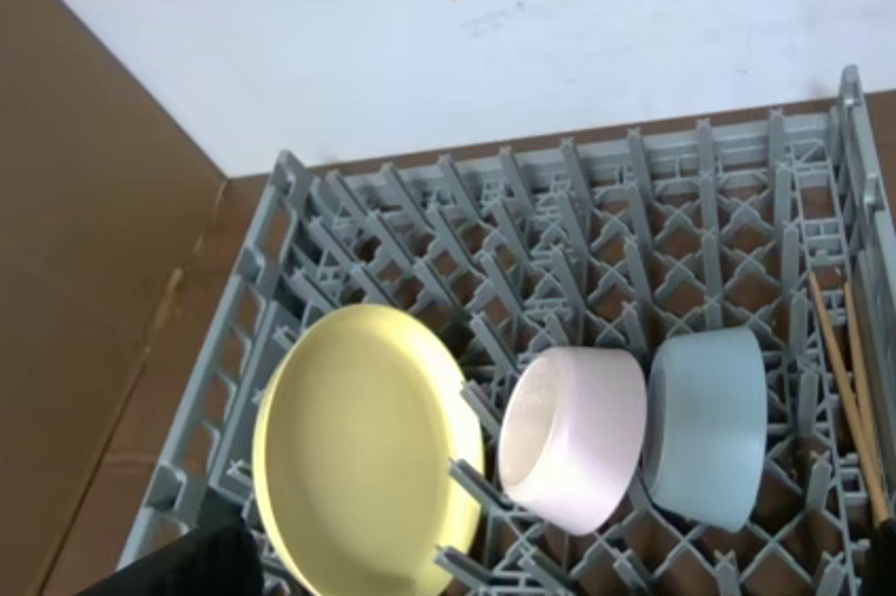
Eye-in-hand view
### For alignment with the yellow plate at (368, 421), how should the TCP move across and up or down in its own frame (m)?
left by 0.113 m, down by 0.175 m

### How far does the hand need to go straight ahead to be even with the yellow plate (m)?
0.283 m

